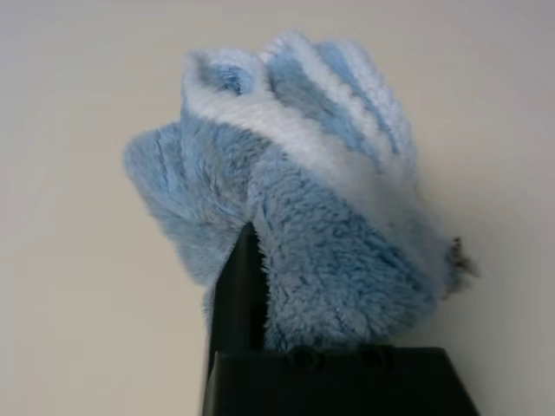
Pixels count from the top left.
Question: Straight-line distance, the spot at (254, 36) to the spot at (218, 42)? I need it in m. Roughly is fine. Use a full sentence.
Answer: The real-world distance between the spot at (254, 36) and the spot at (218, 42) is approximately 0.03 meters.

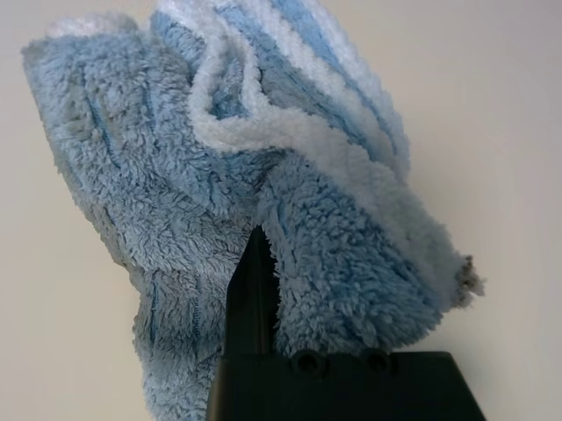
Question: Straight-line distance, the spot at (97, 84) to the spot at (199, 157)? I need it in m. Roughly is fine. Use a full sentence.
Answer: The real-world distance between the spot at (97, 84) and the spot at (199, 157) is approximately 0.04 meters.

